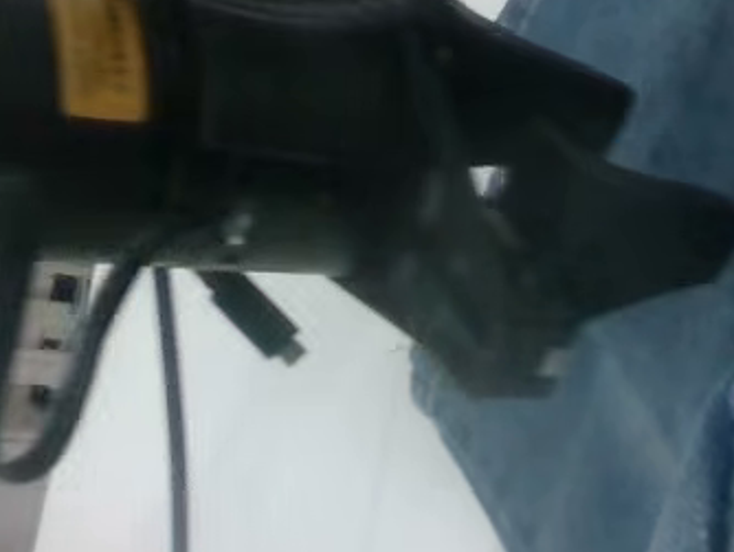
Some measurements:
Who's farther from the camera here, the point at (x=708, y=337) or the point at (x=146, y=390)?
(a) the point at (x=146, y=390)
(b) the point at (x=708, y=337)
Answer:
a
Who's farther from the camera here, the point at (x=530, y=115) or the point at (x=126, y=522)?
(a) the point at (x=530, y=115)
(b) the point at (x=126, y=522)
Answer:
b
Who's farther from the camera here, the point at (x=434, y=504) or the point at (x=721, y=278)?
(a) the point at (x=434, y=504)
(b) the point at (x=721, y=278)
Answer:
a
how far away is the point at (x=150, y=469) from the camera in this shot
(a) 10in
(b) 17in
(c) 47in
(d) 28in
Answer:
d
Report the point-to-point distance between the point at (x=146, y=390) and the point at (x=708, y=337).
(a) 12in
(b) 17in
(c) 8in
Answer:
b
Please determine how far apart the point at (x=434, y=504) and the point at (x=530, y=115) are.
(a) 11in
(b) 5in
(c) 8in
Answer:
c
